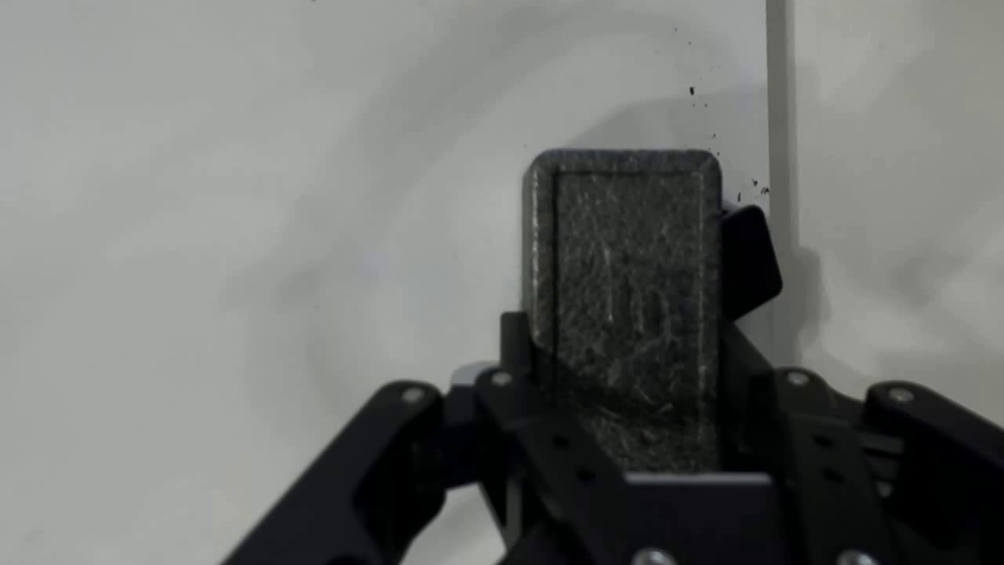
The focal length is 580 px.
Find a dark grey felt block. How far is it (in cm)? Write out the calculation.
Location: (622, 206)
Endpoints: (526, 310), (719, 311)
Span in the image = √((719 - 526)² + (311 - 310)²) = 193 px
True span ≈ 5.1 cm
Depth = focal length · true span / span in the image = 580 · 5.1 / 193 = 15.3 cm
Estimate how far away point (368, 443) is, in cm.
10.2
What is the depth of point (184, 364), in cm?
13.7
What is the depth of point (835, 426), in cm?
10.1
